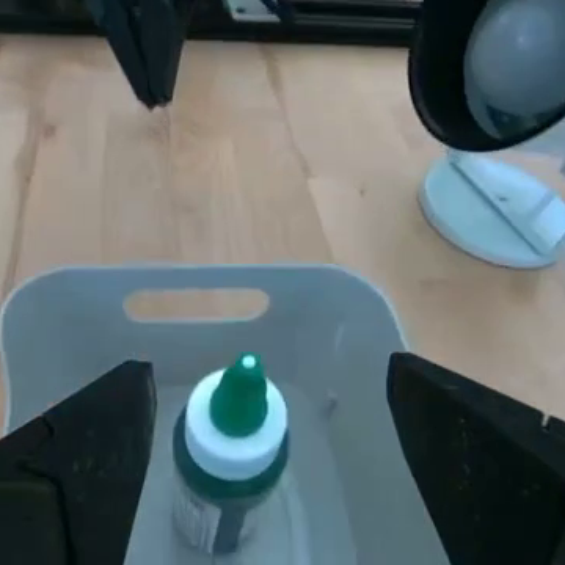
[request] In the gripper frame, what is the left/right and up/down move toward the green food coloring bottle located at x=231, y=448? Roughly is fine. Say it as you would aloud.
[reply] One centimetre to the left and three centimetres down
